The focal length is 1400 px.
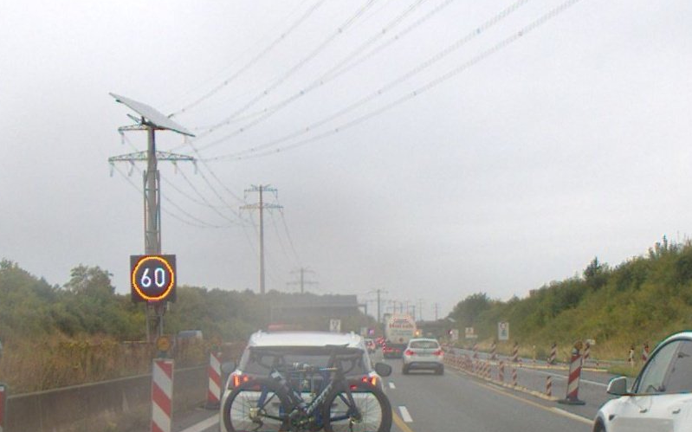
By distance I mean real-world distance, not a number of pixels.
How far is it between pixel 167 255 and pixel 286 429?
21356mm

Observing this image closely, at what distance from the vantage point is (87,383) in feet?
69.7

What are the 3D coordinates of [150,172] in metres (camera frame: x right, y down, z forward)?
(-4.88, -1.03, 34.90)

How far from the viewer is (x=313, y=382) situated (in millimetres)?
13962

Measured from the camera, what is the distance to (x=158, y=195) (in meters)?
35.2

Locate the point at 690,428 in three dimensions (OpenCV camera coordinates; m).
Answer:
(2.56, 1.50, 10.39)

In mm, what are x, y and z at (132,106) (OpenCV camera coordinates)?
(-5203, -2536, 34108)

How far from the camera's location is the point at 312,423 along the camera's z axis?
43.8ft

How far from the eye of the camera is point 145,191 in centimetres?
3466

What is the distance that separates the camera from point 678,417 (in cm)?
1072

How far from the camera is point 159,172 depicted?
3484 cm

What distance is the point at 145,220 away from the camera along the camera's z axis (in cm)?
3461

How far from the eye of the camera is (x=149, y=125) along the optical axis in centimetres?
3481

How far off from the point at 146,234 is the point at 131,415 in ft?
40.9
